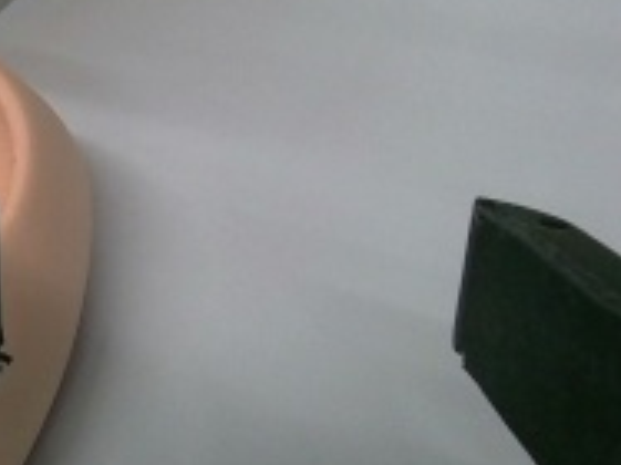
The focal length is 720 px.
Q1. Need depth of the spot at pixel (177, 270) from the camera. Measure in inches. Digits only.
A1. 6.5

Q2. What's the camera's distance to the spot at pixel (171, 190), in inches? Digits only.
A2. 7.1

Q3. In this picture, how far from the camera is the spot at pixel (449, 144), in inches? Digits only.
A3. 7.6

Q4. How far is the spot at pixel (449, 144) located from the spot at pixel (370, 426), in inches? Digits only.
A4. 3.2

Q5. ok so the spot at pixel (370, 426) and the spot at pixel (161, 244), which one is further away from the camera in this shot
A5. spot at pixel (161, 244)

